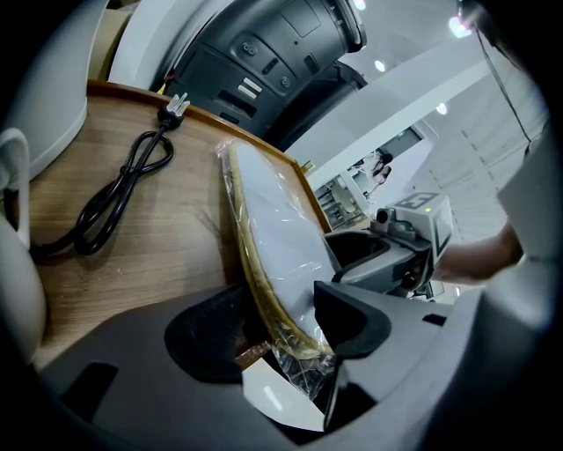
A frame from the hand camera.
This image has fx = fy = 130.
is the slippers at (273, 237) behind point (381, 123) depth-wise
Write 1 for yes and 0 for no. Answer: 0
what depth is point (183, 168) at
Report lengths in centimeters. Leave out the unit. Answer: 11.5
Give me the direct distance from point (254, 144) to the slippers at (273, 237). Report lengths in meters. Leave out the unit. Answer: 0.215
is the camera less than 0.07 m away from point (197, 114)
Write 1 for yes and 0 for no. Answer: 0
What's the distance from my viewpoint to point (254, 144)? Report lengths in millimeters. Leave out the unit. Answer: 237
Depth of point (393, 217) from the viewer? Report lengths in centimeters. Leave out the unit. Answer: 14.6
